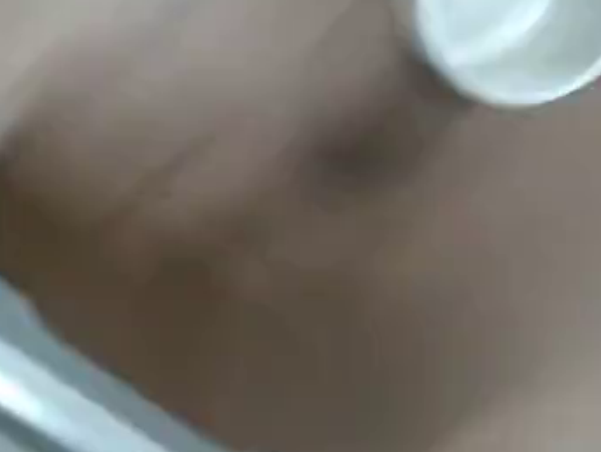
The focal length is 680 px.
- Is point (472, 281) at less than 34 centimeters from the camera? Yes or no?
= no
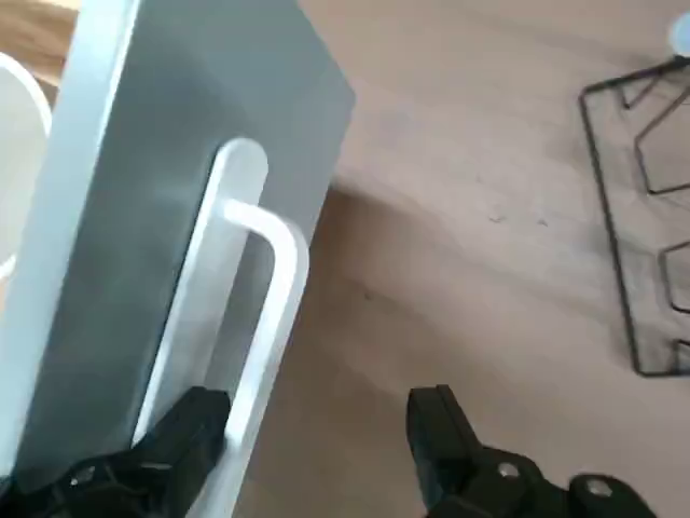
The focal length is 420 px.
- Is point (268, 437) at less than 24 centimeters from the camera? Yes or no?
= no
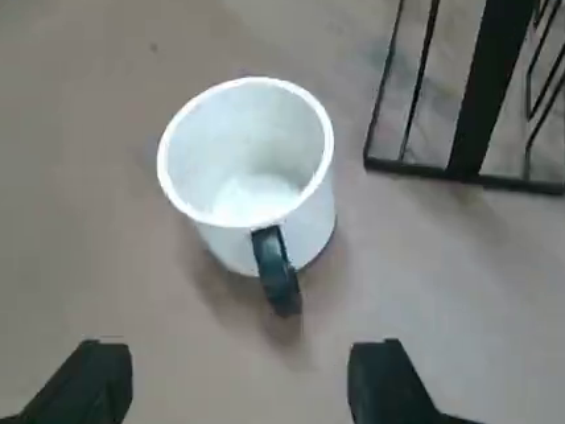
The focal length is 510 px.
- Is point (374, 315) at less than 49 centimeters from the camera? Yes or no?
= yes
